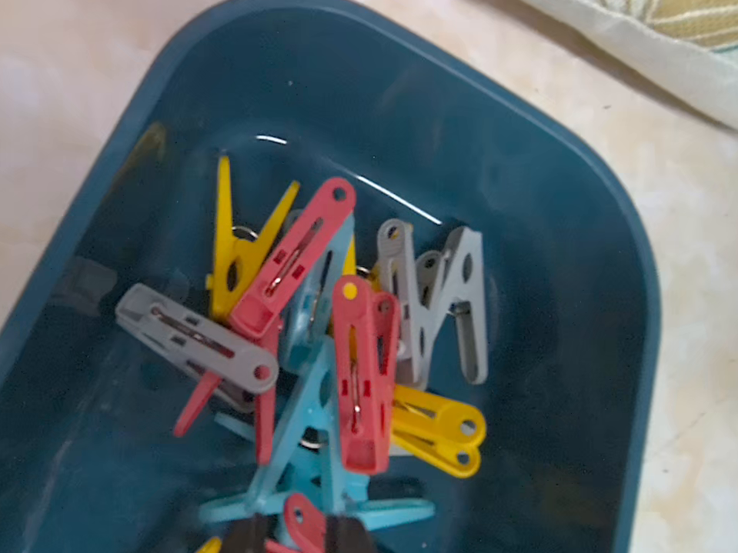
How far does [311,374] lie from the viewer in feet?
0.54

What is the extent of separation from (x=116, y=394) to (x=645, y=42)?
0.21 metres

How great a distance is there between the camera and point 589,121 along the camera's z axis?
10.60 inches

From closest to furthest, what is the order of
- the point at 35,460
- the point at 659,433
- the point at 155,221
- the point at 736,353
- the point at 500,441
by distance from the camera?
the point at 35,460
the point at 155,221
the point at 500,441
the point at 659,433
the point at 736,353

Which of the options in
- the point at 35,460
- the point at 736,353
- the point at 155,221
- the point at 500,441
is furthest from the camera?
the point at 736,353

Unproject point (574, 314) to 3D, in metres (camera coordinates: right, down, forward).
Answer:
(0.069, 0.012, 0.193)

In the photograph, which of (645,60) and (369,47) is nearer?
(369,47)

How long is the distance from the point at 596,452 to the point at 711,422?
135mm

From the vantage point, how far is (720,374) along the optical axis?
0.28 m

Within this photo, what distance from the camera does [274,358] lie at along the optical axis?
157 millimetres

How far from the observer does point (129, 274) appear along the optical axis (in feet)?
0.53

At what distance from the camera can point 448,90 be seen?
0.16 metres

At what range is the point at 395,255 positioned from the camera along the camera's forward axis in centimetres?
19.0

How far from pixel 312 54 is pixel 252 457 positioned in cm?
12.6

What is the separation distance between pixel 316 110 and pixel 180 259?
2.74 inches

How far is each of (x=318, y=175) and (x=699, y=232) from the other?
0.20 m

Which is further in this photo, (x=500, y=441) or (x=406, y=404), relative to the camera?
(x=500, y=441)

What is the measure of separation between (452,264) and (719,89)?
0.12 m

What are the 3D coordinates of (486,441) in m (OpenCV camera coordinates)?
(0.042, 0.057, 0.206)

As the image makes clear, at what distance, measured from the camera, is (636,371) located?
16.8cm

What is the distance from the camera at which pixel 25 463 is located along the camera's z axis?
136 mm

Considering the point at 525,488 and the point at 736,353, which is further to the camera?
the point at 736,353

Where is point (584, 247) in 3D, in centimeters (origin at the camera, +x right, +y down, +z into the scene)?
(7.1, -1.0, 19.0)
